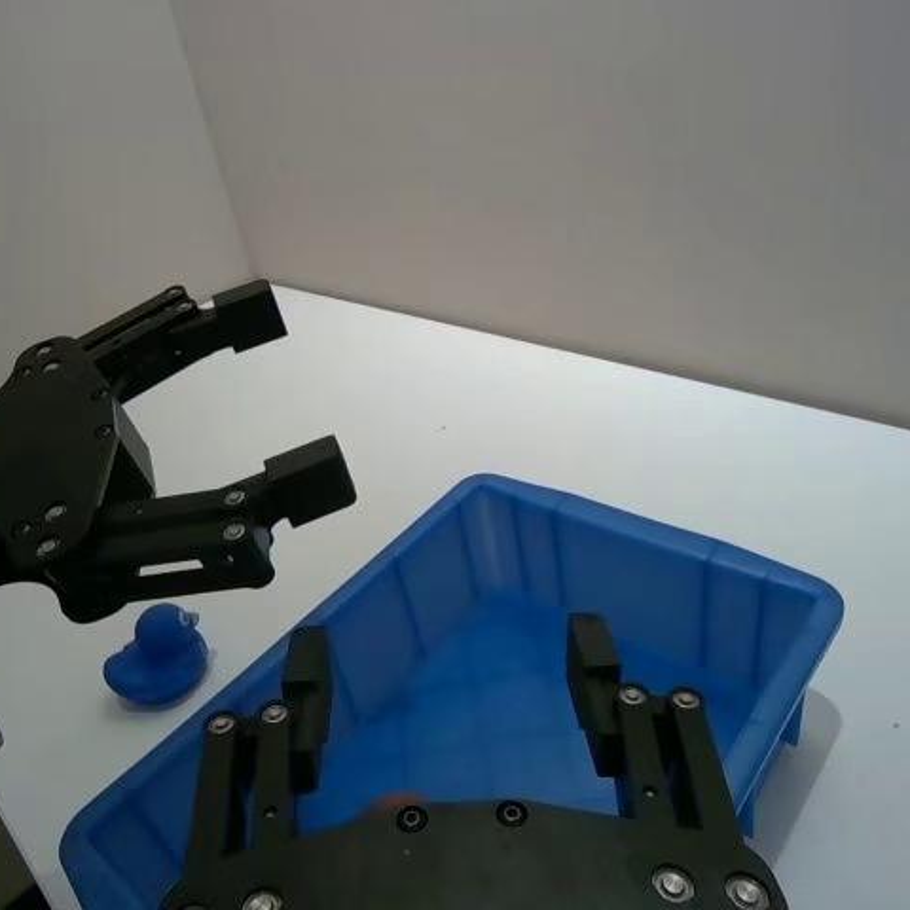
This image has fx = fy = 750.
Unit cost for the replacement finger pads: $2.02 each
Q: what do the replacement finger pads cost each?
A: $2.02
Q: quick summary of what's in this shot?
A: Two black robot grippers over a white table, one above a blue plastic bin and the other near a blue rubber duck.
Q: Kindly provide the distance between the small blue toy at (158, 660) and the box at (656, 550).
A: 251 millimetres
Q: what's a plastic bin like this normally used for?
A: Storing or sorting items
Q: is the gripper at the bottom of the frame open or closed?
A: Open
Q: To grasp the small blue toy at (158, 660), what opening width is needed?
A: 54 millimetres
